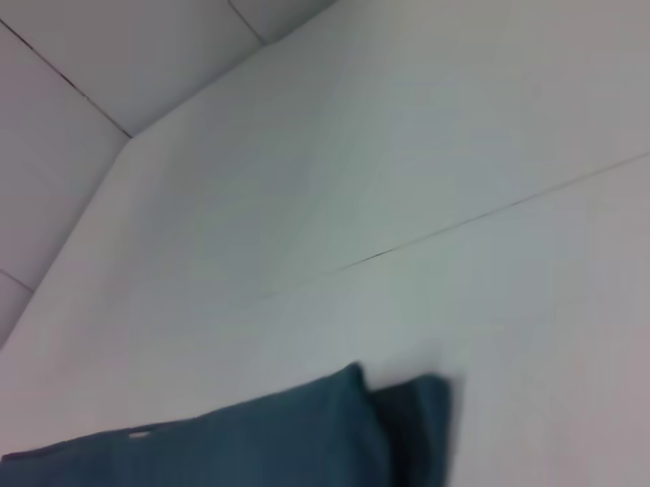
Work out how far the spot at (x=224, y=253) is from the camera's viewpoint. 64.0 centimeters.
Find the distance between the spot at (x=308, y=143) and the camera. 67.7 centimeters.
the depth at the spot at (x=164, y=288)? 68.1 centimeters.
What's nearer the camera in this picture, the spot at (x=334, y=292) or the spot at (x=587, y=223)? The spot at (x=587, y=223).
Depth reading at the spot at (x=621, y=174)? 36.6 centimeters.
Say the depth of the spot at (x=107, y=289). 79.8 centimeters.
